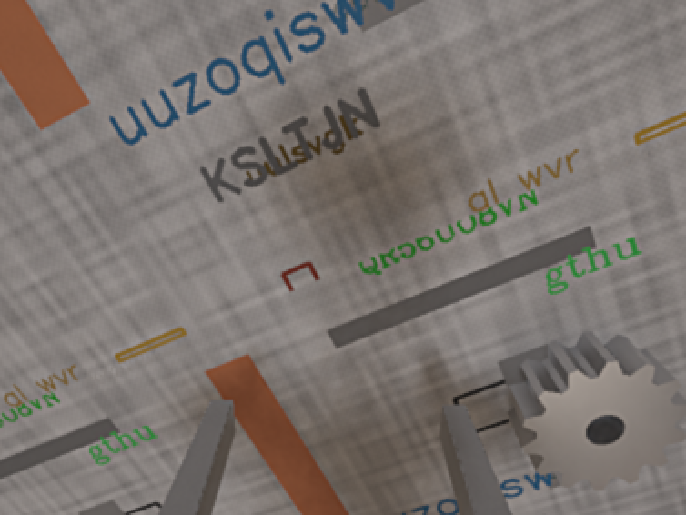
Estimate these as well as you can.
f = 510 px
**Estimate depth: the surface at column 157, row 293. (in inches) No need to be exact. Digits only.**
7

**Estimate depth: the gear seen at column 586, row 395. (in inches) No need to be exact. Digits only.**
7

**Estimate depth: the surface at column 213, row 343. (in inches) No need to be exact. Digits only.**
7

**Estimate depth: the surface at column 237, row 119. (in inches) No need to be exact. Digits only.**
6

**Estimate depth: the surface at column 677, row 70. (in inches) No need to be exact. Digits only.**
6

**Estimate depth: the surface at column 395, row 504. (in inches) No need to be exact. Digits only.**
9

